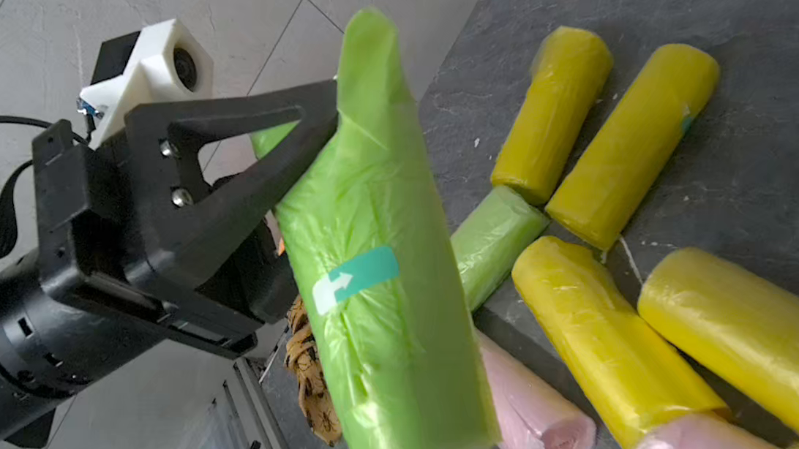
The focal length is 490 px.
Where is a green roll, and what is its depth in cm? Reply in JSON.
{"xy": [360, 215], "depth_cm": 14.5}
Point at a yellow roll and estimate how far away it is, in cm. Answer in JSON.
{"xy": [604, 187], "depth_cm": 33.4}
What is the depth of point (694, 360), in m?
0.28
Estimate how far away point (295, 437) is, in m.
0.55
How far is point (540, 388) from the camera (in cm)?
31.4
